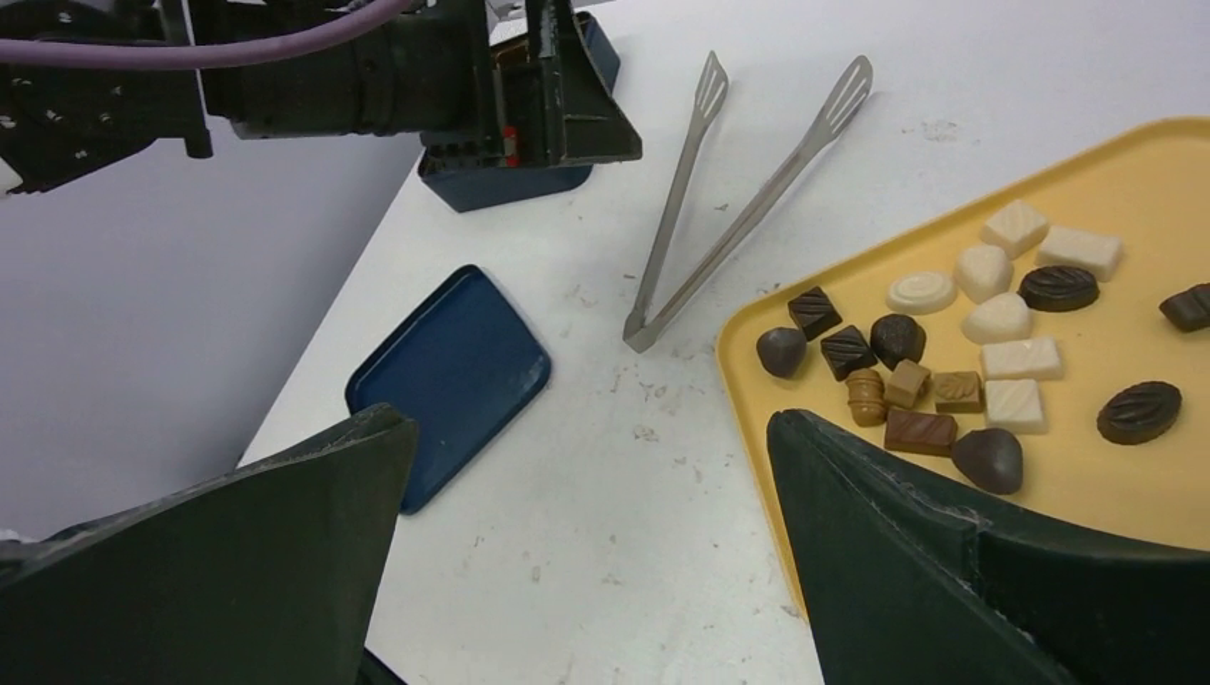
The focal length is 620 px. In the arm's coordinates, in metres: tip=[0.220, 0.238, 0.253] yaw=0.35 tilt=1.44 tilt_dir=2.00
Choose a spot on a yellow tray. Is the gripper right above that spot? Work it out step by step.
Yellow tray: at (1127, 191)
Where the gripper would land: (823, 581)
Gap right in the picture ≈ 0.205 m
Gap up in the picture ≈ 0.190 m
Picture right, in the arm's axes = (cos(yaw), sin(yaw)) = (cos(0.35), sin(0.35)) = (0.939, 0.343)
Picture up, in the arm's axes = (-sin(yaw), cos(yaw)) = (-0.343, 0.939)
Move = gap right · picture right + gap up · picture up = 0.205 · (0.939, 0.343) + 0.190 · (-0.343, 0.939) = (0.127, 0.249) m
Goal = tip + move = (0.220, 0.238) + (0.127, 0.249) = (0.347, 0.487) m
Length of the move = √(0.127² + 0.249²) = 0.280 m
Lined up (within 0.02 m)? 0.280 ≥ 0.02, so no
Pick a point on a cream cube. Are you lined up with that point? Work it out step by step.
Cream cube: at (1015, 229)
Where the gripper would land: (823, 581)
Gap right in the picture ≈ 0.145 m
Gap up in the picture ≈ 0.177 m
Picture right, in the arm's axes = (cos(yaw), sin(yaw)) = (cos(0.35), sin(0.35)) = (0.939, 0.343)
Picture up, in the arm's axes = (-sin(yaw), cos(yaw)) = (-0.343, 0.939)
Move = gap right · picture right + gap up · picture up = 0.145 · (0.939, 0.343) + 0.177 · (-0.343, 0.939) = (0.075, 0.216) m
Goal = tip + move = (0.220, 0.238) + (0.075, 0.216) = (0.295, 0.454) m
Length of the move = √(0.075² + 0.216²) = 0.229 m
Lined up (within 0.02 m)? 0.229 ≥ 0.02, so no
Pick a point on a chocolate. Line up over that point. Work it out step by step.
Chocolate: at (1140, 413)
Where the gripper would land: (823, 581)
Gap right in the picture ≈ 0.160 m
Gap up in the picture ≈ 0.059 m
Picture right, in the arm's axes = (cos(yaw), sin(yaw)) = (cos(0.35), sin(0.35)) = (0.939, 0.343)
Picture up, in the arm's axes = (-sin(yaw), cos(yaw)) = (-0.343, 0.939)
Move = gap right · picture right + gap up · picture up = 0.160 · (0.939, 0.343) + 0.059 · (-0.343, 0.939) = (0.130, 0.110) m
Goal = tip + move = (0.220, 0.238) + (0.130, 0.110) = (0.350, 0.348) m
Length of the move = √(0.130² + 0.110²) = 0.170 m
Lined up already (within 0.02 m)? 0.170 ≥ 0.02, so no
